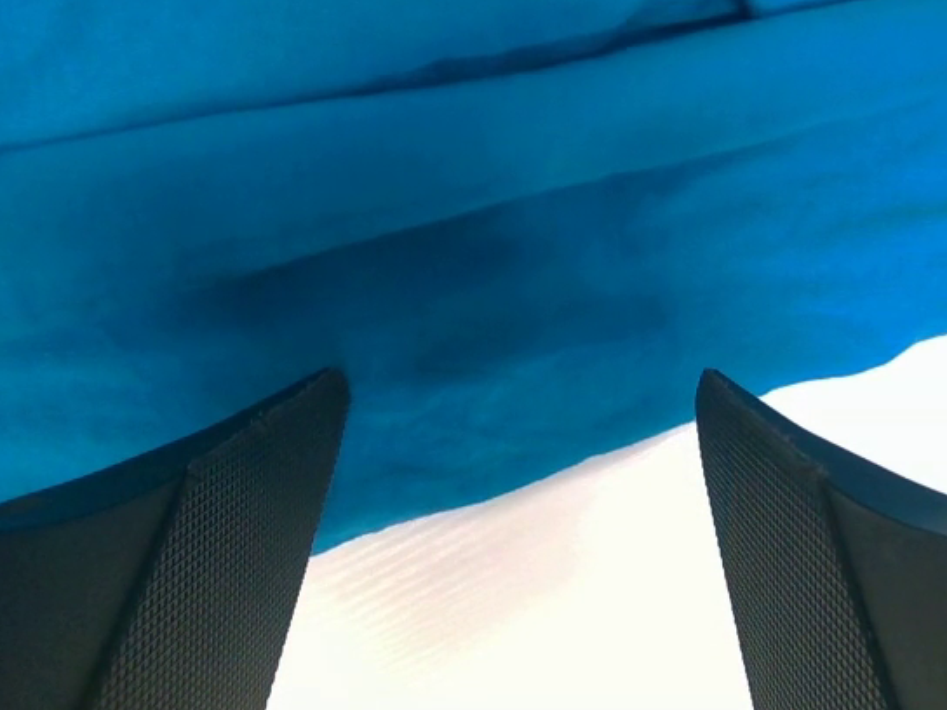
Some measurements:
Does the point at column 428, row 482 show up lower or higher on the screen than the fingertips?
lower
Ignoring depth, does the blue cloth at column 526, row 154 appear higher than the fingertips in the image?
yes
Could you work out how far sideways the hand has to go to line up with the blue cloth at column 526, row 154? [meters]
0.002 to the right
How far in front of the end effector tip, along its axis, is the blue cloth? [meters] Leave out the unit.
0.034
